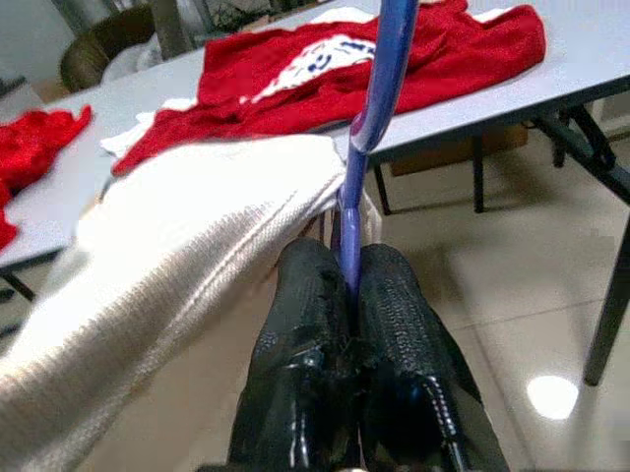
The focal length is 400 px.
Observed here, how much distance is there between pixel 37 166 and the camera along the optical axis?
662 mm

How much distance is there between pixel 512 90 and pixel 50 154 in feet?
2.459

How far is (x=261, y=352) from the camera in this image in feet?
0.207

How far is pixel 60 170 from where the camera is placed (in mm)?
678

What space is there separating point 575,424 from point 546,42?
2.324 ft

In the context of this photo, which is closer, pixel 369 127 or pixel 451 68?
pixel 369 127

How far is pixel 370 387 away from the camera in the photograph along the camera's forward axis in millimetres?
61

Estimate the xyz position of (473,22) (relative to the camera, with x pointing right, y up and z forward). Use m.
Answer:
(0.204, 0.272, 0.493)

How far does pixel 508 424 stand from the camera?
798 millimetres

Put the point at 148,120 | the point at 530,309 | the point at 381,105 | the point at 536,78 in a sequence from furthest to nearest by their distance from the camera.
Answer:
the point at 530,309 → the point at 148,120 → the point at 536,78 → the point at 381,105

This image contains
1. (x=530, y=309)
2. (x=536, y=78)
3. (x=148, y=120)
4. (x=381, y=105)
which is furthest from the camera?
(x=530, y=309)

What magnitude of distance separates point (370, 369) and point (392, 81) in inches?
1.86

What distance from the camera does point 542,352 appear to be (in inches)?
33.78

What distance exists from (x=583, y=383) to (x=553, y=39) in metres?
0.688

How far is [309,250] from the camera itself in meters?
0.084

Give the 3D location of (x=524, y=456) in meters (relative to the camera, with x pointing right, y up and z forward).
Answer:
(0.408, -0.425, 0.759)

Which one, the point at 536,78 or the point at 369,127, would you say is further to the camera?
the point at 536,78

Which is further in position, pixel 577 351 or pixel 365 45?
pixel 577 351

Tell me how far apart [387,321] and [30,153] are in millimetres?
787

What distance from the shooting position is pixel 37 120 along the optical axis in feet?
2.566

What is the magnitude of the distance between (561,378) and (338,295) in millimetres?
952

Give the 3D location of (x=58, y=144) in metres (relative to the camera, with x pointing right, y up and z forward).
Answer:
(-0.482, 0.176, 0.742)

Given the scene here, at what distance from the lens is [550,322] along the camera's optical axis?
2.920ft
